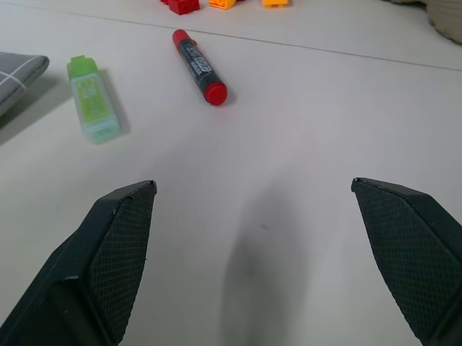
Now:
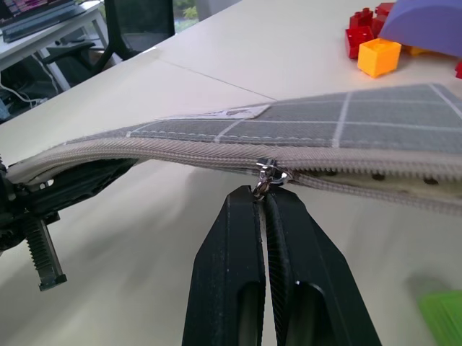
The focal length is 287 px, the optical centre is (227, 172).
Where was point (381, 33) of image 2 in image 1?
out of view
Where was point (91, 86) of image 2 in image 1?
out of view
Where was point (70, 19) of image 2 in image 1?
out of view
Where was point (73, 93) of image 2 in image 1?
out of view
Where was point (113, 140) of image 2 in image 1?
out of view
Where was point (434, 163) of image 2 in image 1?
out of view
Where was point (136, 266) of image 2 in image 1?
out of view
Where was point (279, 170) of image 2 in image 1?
out of view
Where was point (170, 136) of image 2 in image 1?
out of view
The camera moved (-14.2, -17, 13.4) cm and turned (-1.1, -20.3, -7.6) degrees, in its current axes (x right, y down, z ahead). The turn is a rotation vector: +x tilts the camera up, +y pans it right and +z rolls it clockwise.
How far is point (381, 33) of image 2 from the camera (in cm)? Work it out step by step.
Match in image 1: out of view, so can't triangulate
Depth: about 32.6 cm
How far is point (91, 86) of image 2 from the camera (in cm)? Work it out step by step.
Match in image 1: out of view, so can't triangulate
Depth: about 51.7 cm
